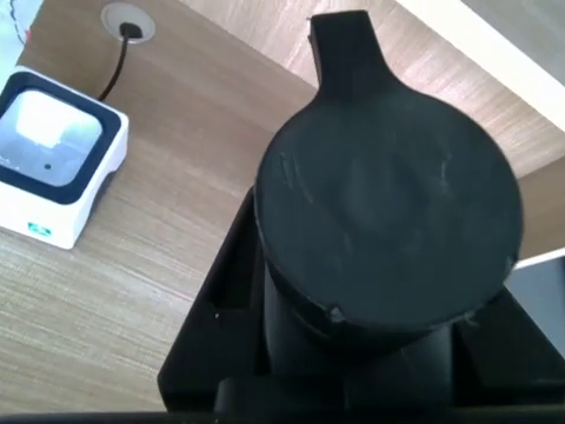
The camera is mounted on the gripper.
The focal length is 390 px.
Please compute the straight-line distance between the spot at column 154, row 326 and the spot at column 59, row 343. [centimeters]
7.1cm
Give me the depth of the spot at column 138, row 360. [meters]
0.320m
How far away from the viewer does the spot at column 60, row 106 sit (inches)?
12.1in
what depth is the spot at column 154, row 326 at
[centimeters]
33.5cm
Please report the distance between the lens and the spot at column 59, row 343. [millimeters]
302mm
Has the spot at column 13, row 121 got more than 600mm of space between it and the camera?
no
